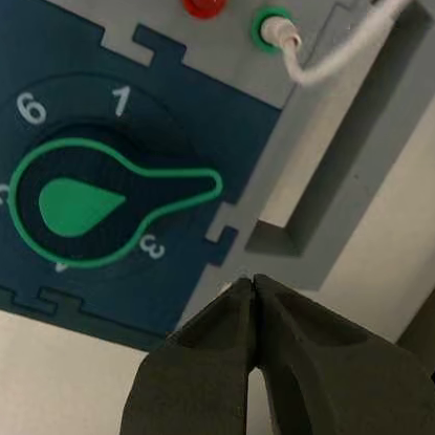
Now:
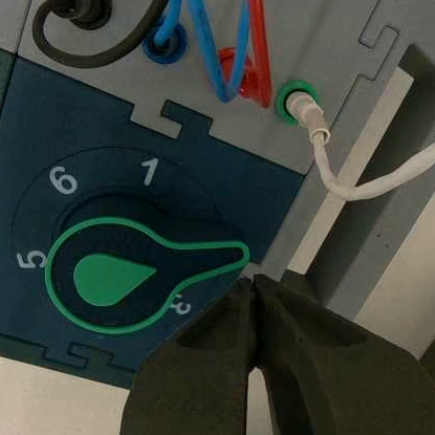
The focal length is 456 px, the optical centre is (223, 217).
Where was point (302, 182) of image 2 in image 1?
[278, 117]
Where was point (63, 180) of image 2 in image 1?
[31, 109]
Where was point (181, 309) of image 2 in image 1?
[154, 252]
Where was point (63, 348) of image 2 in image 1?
[32, 292]
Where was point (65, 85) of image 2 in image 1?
[33, 4]
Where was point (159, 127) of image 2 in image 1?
[131, 53]
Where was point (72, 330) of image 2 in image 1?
[42, 273]
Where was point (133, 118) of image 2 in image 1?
[103, 43]
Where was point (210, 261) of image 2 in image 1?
[181, 190]
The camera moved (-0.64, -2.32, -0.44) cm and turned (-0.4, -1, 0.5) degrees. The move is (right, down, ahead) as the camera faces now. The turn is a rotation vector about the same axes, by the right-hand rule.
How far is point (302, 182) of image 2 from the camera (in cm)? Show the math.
Match in image 1: (278, 117)
Lens distortion: small
Without the rotation = (278, 117) rotated by (0.4, 1, -0.5) degrees = (285, 113)
Shift in y = 113 - 182 = -69 px
Pixels from centre = 113 - 217 = -104 px
Depth = (focal length · move down - pixels from centre · move ahead) / shift = (456 · (-2.32) - (-104) · (-0.44)) / (-69) = (-1057.92 - 45.76) / (-69) = -1103.68 / (-69) = 16.0 cm
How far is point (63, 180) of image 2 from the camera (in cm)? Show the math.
Match in image 1: (31, 109)
Lens distortion: small
Without the rotation = (31, 109) rotated by (0.4, 1, -0.5) degrees = (39, 108)
Shift in y = 108 - 180 = -72 px
Pixels from centre = 108 - 217 = -109 px
Depth = (focal length · move down - pixels from centre · move ahead) / shift = (456 · (-2.32) - (-109) · (-0.44)) / (-72) = (-1057.92 - 47.96) / (-72) = -1105.88 / (-72) = 15.4 cm
